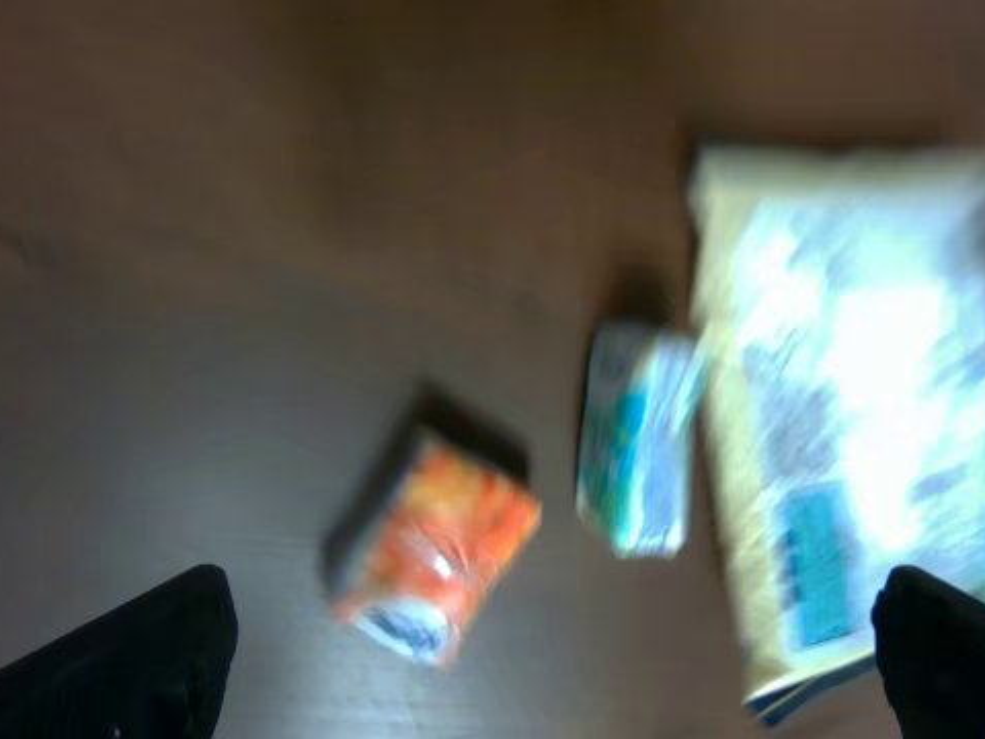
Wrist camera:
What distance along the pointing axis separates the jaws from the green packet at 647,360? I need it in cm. Looks like 13.4 cm.
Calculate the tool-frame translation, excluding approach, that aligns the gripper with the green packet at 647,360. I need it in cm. Shift 3.4 cm right and 2.4 cm down.
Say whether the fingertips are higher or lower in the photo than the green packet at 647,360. In the photo, the fingertips appear lower than the green packet at 647,360.
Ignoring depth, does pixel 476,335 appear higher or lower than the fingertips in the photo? Pixel 476,335 is higher in the photo.
